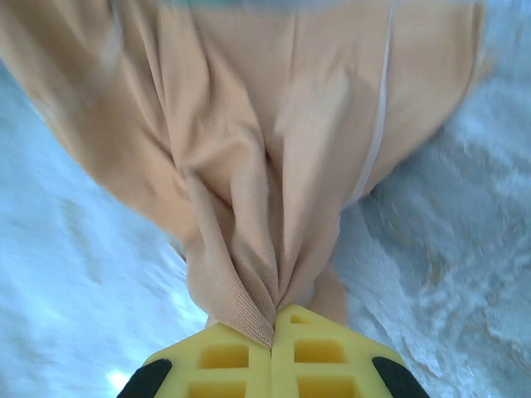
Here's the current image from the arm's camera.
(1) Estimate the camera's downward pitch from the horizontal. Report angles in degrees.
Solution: 66
